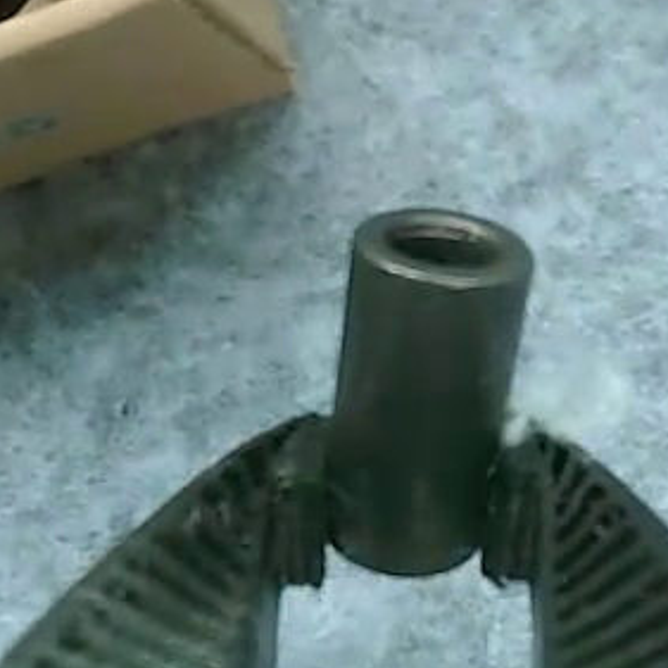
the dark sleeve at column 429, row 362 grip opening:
0.02 m
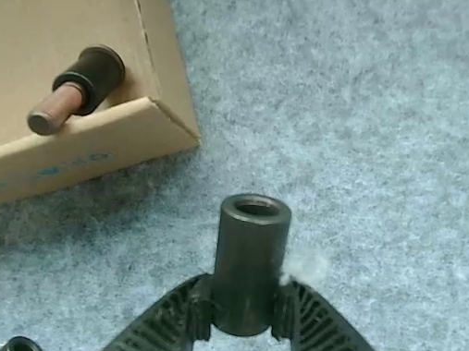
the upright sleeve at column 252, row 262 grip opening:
0.02 m
